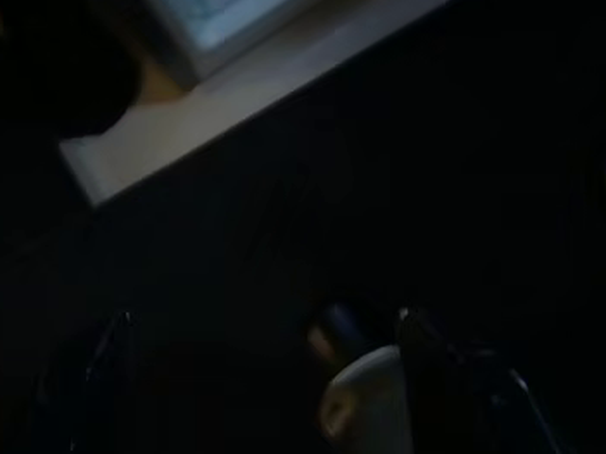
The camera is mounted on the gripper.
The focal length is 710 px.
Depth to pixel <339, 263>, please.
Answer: 62.4 cm
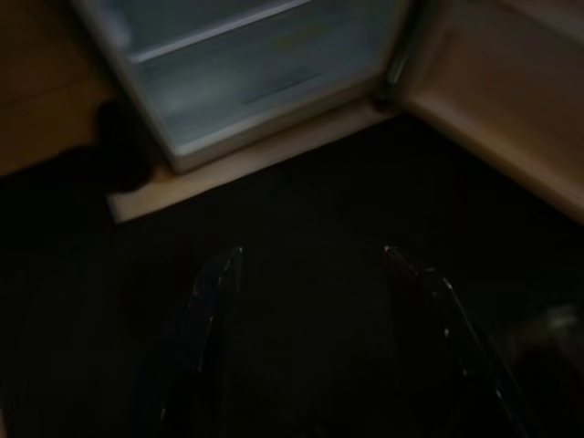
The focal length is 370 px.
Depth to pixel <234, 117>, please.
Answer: 66.8 cm
